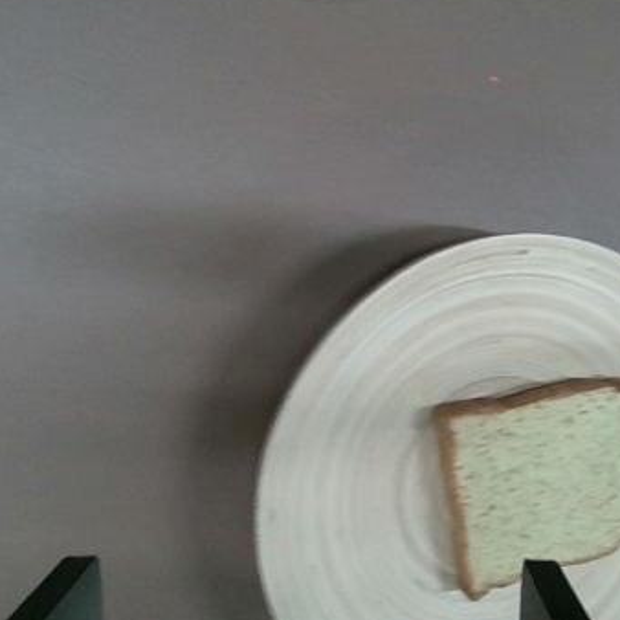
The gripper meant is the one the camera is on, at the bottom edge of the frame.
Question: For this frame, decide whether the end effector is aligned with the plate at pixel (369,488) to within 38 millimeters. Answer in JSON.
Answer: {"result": false}

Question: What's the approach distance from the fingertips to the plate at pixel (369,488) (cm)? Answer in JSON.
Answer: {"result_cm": 23.9}

